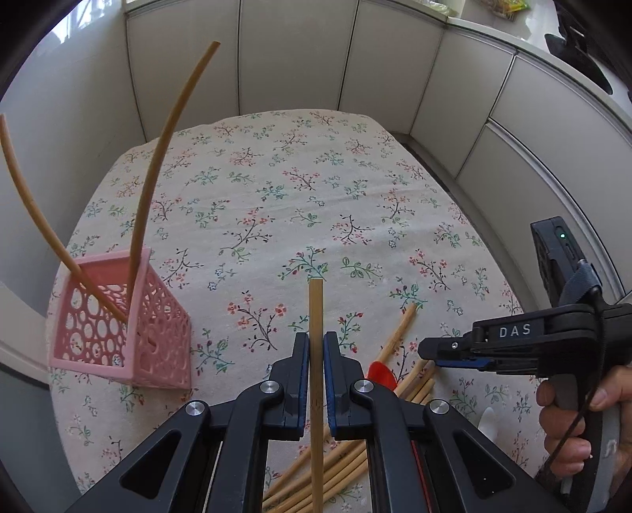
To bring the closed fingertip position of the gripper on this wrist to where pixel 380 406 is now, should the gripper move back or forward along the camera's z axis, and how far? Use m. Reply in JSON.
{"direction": "back", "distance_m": 0.064}

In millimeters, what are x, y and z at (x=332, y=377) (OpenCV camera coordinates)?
(5, 36, 83)

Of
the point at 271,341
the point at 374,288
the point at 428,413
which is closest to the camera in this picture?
the point at 428,413

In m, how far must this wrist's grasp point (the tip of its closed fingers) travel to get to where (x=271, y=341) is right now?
0.086

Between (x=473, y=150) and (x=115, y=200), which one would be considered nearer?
(x=115, y=200)

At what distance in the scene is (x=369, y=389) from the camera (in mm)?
75

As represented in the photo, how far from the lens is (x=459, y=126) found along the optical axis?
705mm

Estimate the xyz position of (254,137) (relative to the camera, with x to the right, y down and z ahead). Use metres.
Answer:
(-0.114, -0.253, 0.377)

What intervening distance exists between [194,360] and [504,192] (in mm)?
945

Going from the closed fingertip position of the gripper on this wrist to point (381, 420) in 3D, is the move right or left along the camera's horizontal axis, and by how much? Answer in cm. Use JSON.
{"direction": "right", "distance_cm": 1.9}

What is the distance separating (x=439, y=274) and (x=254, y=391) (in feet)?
0.846

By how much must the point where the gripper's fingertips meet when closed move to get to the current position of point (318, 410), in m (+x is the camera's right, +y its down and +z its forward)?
(0.001, 0.036, -0.015)

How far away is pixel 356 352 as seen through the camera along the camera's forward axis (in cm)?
20.9

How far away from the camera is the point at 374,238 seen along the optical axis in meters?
0.277

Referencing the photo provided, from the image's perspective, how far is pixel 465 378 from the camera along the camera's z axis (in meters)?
0.204

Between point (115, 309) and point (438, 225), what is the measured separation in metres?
0.378

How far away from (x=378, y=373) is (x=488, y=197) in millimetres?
862

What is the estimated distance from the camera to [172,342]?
154mm

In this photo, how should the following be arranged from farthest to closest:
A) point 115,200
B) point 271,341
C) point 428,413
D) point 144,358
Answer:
point 115,200, point 271,341, point 144,358, point 428,413

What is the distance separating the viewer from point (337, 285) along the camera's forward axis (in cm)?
24.1

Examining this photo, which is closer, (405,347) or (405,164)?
(405,347)

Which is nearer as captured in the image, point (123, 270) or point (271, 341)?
point (123, 270)

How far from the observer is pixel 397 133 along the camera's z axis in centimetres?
100.7

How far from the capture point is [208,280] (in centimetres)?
22.5

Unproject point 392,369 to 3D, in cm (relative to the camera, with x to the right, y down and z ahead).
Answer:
(6.9, 8.5, 20.4)

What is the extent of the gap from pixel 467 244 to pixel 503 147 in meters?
0.628

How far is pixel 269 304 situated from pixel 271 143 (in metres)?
0.302
